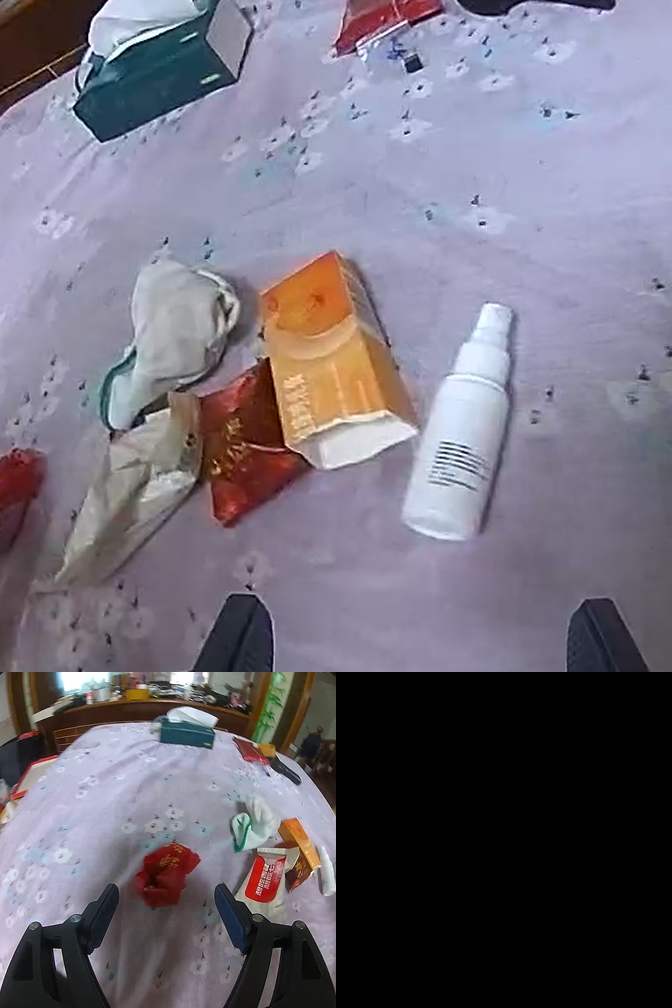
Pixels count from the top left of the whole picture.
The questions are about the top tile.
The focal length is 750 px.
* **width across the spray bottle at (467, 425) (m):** 0.032
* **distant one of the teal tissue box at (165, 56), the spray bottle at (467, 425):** teal tissue box
